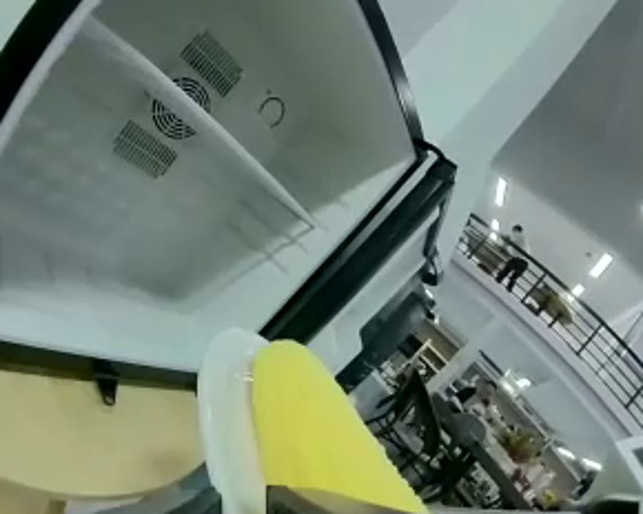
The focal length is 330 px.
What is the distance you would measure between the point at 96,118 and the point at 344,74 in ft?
0.976

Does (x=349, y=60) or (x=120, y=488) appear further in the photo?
(x=349, y=60)

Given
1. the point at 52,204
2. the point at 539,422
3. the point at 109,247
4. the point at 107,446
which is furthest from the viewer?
the point at 539,422

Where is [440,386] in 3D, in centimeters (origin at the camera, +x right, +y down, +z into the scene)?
(199.7, 202.2, 521.7)

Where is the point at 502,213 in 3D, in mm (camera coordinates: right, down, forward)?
(3271, -850, 6095)

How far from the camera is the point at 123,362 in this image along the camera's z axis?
317 mm

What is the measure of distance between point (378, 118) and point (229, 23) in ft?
0.736

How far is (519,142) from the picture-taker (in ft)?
16.015

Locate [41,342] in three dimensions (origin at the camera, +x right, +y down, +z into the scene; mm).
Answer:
(-256, 70, 232)

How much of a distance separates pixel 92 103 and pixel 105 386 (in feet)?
1.106

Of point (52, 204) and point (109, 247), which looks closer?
point (52, 204)

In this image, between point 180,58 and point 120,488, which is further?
point 180,58

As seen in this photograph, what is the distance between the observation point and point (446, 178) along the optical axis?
0.458 m

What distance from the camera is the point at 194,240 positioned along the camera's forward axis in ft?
1.790

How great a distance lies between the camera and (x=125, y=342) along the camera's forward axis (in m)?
0.337

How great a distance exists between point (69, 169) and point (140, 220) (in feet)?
0.436

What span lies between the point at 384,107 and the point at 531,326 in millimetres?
6301

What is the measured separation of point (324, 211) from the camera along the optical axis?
47.9cm

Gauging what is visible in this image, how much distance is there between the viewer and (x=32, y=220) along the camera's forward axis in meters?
0.336

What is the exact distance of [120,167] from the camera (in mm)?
401

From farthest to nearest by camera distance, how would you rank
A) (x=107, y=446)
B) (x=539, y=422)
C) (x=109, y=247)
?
(x=539, y=422)
(x=109, y=247)
(x=107, y=446)

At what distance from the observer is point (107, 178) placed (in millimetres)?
395

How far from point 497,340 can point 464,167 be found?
5.708 m
